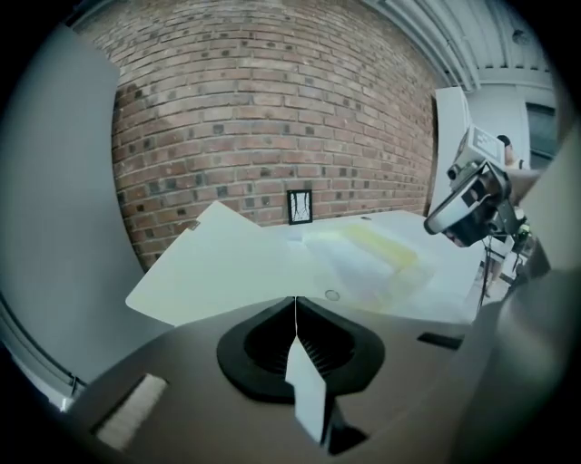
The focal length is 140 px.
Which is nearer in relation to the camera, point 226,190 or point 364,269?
point 364,269

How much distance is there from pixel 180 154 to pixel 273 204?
1.394ft

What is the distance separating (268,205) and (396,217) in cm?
72.8

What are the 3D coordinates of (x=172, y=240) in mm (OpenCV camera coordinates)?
(-521, 45, 481)

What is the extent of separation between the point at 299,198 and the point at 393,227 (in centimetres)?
47.2

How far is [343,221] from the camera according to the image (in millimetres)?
647

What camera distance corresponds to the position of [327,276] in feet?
0.992

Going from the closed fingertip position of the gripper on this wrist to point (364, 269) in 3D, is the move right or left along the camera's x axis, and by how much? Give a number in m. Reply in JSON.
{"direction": "right", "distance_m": 0.174}

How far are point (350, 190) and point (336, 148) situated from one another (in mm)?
235

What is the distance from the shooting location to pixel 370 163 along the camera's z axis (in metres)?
0.670

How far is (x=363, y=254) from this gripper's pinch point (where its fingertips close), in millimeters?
341

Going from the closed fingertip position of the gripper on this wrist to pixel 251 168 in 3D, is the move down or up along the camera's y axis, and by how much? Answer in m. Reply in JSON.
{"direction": "up", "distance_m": 0.298}

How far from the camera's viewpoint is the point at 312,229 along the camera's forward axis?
56.0 centimetres

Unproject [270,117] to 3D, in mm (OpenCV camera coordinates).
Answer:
(-85, -443, 445)

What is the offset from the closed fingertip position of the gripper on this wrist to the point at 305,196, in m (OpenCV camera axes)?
(0.049, -0.205, 0.487)

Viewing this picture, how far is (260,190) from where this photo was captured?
1.782 ft

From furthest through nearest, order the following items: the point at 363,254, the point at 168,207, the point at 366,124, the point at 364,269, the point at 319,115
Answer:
1. the point at 366,124
2. the point at 319,115
3. the point at 168,207
4. the point at 363,254
5. the point at 364,269

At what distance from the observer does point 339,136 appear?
56.0 cm

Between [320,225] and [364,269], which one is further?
[320,225]

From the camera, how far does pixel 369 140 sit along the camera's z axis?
615mm

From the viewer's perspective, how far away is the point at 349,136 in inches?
22.56

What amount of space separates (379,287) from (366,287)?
0.030 metres

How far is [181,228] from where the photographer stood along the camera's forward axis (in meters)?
0.481

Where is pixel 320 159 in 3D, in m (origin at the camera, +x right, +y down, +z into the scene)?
(0.123, -0.322, 0.573)

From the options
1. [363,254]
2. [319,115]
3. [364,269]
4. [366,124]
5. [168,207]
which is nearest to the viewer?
[364,269]

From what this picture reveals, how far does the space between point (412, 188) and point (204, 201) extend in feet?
4.609
